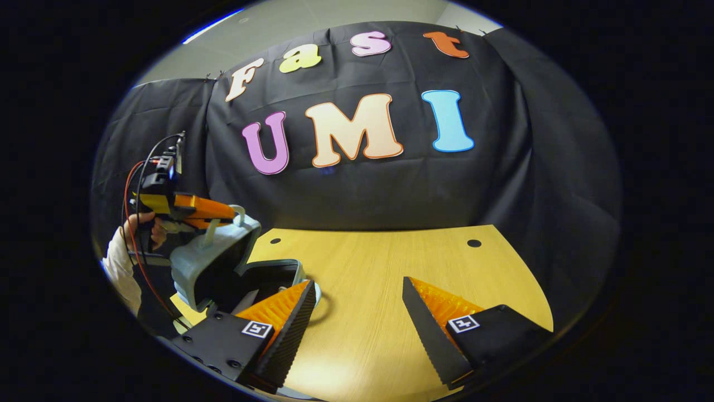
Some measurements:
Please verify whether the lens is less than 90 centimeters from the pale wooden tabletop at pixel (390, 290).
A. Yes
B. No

A. Yes

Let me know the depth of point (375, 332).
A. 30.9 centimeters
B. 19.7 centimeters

A. 30.9 centimeters

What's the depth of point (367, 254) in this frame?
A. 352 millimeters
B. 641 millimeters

B. 641 millimeters

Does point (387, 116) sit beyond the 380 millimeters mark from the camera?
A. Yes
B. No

A. Yes

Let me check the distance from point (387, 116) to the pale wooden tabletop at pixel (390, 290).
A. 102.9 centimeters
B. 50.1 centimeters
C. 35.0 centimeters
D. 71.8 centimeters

D. 71.8 centimeters

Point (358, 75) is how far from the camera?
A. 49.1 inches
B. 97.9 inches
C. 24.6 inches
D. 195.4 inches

C. 24.6 inches

